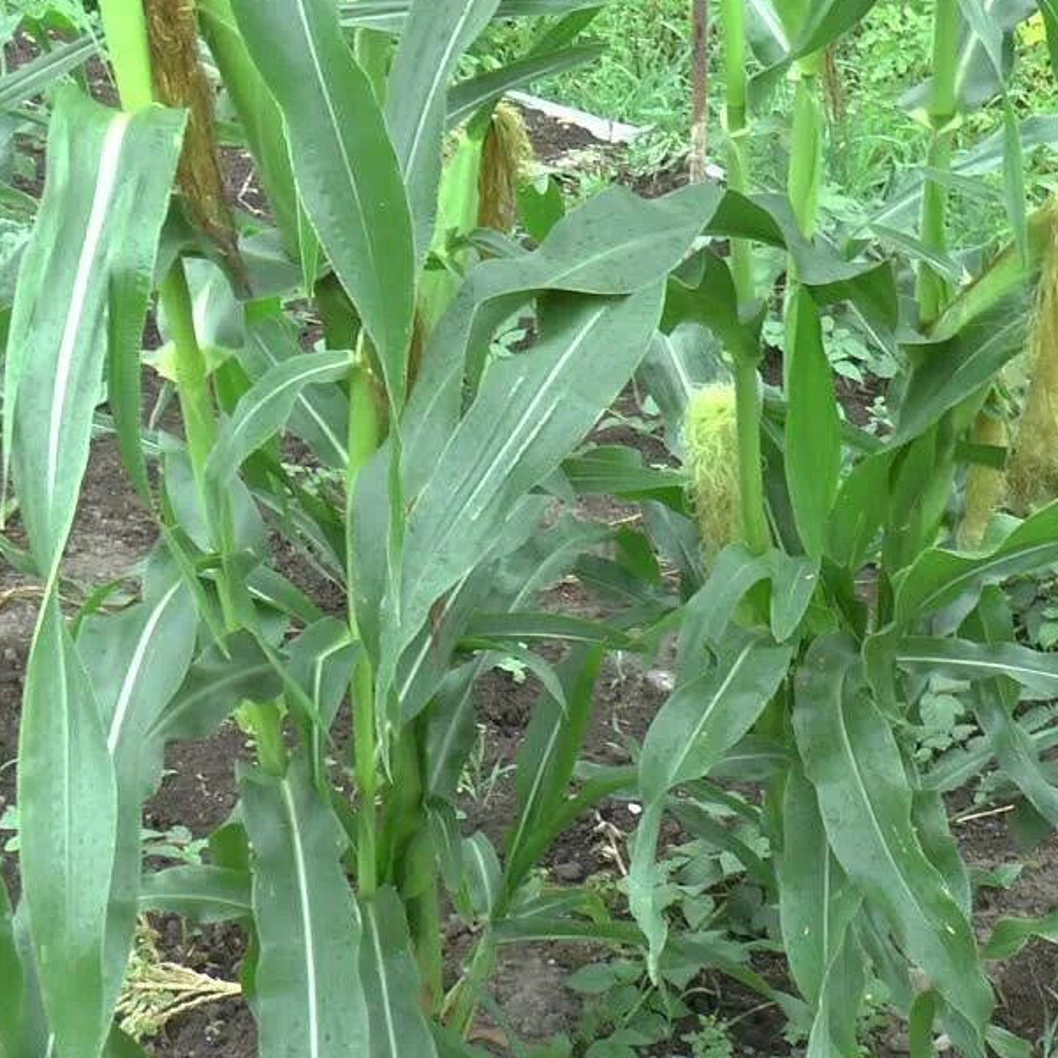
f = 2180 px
Q1. what depth is the plant stem at (367, 669) at
Tell me briefly.
A1. Relative to the camera, the plant stem at (367, 669) sits at a depth of 129 cm.

